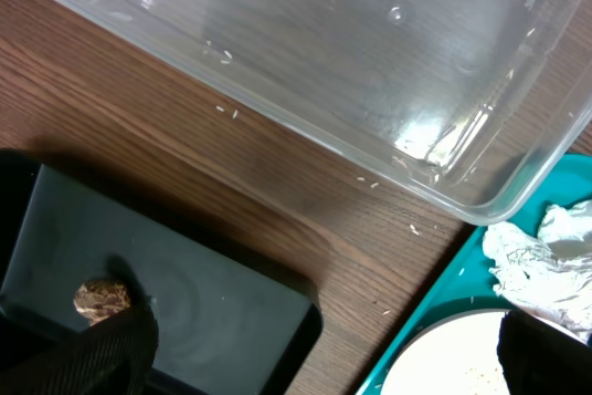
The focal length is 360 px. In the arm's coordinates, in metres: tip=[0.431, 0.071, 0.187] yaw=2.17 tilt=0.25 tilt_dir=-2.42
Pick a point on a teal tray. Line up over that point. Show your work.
Teal tray: pixel (582, 178)
Where the gripper would land: (335, 188)
Gap right in the image ≈ 0.185 m
Gap up in the image ≈ 0.013 m
Image right, in the arm's axes = (cos(yaw), sin(yaw)) = (cos(2.17), sin(2.17)) = (-0.564, 0.826)
Image up, in the arm's axes = (-sin(yaw), cos(yaw)) = (-0.826, -0.564)
Move = gap right × image right + gap up × image up = 0.185 × (-0.564, 0.826) + 0.013 × (-0.826, -0.564) = (-0.115, 0.145) m
Target = tip + move = (0.431, 0.071) + (-0.115, 0.145) = (0.316, 0.216) m
Length of the move = √((-0.115)² + 0.145²) = 0.185 m
Lined up to begin with (within 0.02 m)? 0.185 ≥ 0.02, so no
